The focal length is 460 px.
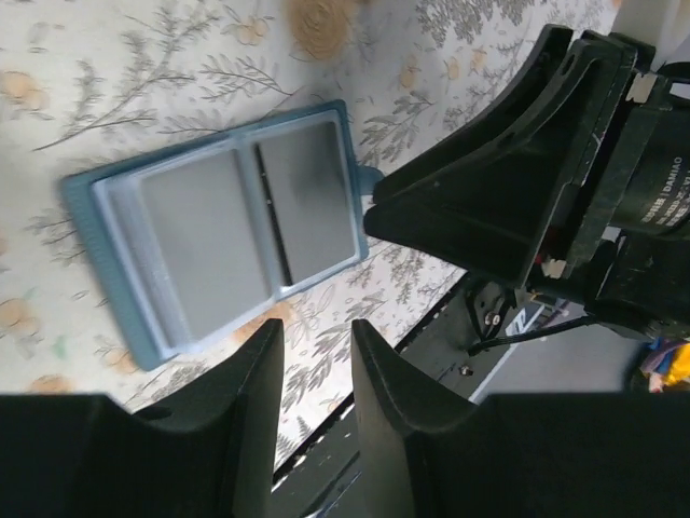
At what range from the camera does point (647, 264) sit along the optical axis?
1.156 ft

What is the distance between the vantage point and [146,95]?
0.682 feet

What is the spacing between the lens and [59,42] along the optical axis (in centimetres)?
18.2

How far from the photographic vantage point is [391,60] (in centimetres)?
29.7

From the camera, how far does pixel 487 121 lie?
232 mm

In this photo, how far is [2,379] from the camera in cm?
19.7

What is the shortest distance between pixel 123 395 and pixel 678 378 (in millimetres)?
915

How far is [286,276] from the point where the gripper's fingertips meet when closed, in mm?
126

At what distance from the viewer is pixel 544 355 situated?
21.60 inches

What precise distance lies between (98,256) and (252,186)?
82 millimetres

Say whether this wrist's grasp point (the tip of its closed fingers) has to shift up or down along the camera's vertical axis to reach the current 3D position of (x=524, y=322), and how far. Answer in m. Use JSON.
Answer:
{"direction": "down", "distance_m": 0.046}

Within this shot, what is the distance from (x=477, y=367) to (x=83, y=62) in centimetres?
39.7

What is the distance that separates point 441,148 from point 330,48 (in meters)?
0.09

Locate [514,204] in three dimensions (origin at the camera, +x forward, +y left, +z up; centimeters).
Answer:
(20.9, -7.5, 2.4)

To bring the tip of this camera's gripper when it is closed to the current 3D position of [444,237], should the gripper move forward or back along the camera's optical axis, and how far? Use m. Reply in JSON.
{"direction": "forward", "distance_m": 0.079}

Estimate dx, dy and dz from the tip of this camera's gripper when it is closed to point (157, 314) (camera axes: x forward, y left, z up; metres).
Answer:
(0.071, 0.082, -0.007)

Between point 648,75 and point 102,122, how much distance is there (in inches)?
8.44

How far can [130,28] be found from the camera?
0.649 ft

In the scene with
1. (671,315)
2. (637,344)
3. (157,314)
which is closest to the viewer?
(157,314)

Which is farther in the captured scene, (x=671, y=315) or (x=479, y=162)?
(x=671, y=315)

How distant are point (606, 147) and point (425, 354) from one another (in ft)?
0.81

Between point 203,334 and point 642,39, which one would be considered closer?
point 642,39

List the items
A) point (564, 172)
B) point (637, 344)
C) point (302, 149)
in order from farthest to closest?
point (637, 344)
point (302, 149)
point (564, 172)

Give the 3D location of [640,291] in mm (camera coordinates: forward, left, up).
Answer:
(352, -220, -25)

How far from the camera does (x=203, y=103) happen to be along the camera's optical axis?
22.6cm

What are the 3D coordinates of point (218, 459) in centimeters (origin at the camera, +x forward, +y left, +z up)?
(5.5, 1.5, -2.4)

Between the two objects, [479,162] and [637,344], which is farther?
[637,344]
